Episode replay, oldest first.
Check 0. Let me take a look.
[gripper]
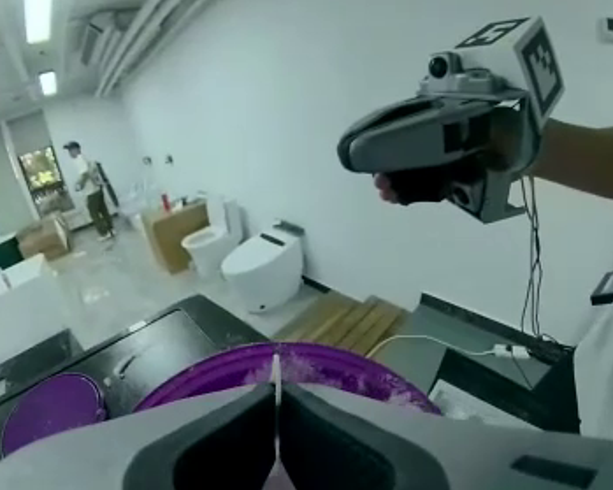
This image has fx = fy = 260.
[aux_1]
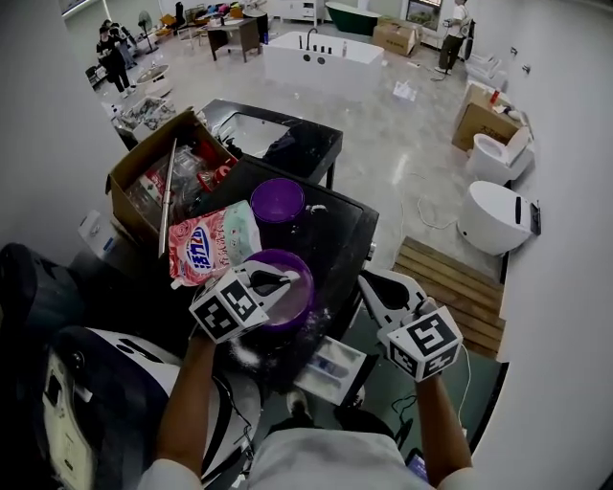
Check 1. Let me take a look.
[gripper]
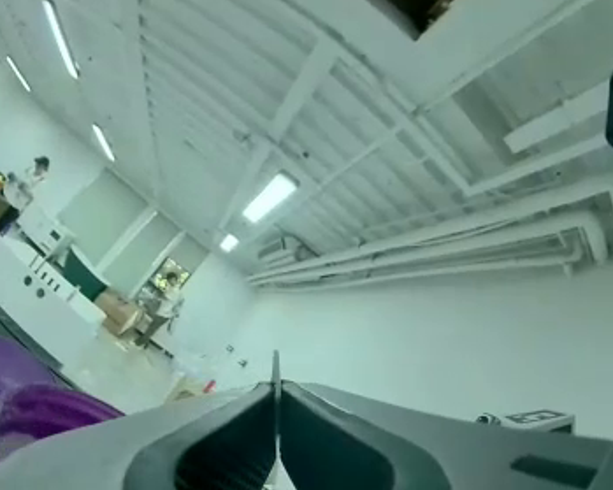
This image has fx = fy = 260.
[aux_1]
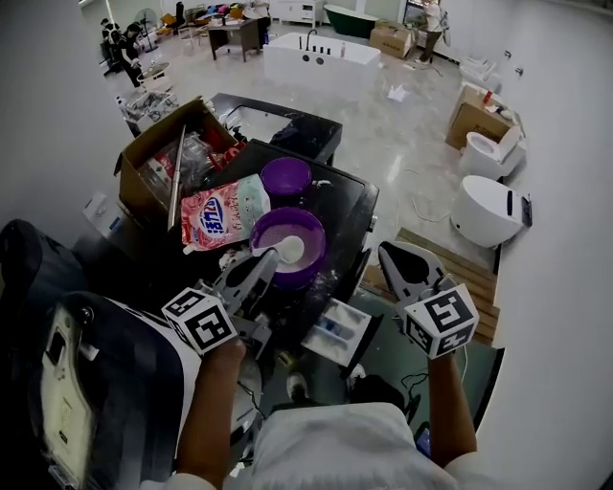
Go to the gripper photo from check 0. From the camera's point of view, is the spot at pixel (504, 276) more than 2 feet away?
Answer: yep
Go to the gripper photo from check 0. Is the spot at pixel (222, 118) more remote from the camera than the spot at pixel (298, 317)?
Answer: yep
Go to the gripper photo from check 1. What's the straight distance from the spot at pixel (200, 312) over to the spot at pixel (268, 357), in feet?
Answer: 6.5 feet
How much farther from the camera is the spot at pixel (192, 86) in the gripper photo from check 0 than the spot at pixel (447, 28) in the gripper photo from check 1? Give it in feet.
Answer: 5.1 feet
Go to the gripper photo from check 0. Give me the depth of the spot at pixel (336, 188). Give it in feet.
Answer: 5.8 feet
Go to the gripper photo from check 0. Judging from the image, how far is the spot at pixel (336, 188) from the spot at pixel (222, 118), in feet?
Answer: 4.4 feet
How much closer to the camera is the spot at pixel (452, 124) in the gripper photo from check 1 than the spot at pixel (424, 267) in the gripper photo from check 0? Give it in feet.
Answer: 0.7 feet
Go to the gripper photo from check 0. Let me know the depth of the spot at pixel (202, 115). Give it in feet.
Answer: 7.9 feet
